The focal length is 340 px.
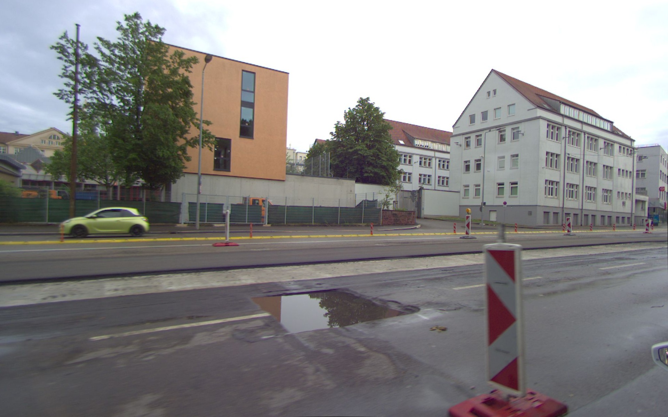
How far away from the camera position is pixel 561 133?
161 feet

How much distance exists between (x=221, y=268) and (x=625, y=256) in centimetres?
1365

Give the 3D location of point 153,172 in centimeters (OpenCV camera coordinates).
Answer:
(-1212, -247, 2265)

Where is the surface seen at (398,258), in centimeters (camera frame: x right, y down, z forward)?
(195, 142, 1076)

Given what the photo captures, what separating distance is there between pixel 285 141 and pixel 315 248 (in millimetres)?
23416

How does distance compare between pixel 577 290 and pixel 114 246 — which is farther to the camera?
pixel 114 246

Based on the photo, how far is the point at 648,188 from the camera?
248 ft

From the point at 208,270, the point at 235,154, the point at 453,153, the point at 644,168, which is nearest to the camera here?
the point at 208,270

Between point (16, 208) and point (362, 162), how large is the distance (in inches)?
1429

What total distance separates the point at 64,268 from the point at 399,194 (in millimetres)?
46451

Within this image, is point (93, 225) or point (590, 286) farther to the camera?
point (93, 225)

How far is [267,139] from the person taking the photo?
32459mm

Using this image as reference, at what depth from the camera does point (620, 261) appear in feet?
35.1

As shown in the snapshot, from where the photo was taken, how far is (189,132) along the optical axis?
95.9 ft

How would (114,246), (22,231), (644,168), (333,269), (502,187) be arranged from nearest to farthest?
(333,269) → (114,246) → (22,231) → (502,187) → (644,168)

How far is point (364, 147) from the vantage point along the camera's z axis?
157 ft

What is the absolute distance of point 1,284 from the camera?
248 inches

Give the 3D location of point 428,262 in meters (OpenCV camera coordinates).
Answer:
(2.72, 1.48, 10.17)

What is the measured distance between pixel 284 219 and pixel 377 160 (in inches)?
902

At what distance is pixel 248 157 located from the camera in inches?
1248

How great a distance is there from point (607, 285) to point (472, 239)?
28.3 ft

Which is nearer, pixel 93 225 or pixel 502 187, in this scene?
pixel 93 225

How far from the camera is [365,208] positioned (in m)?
31.9
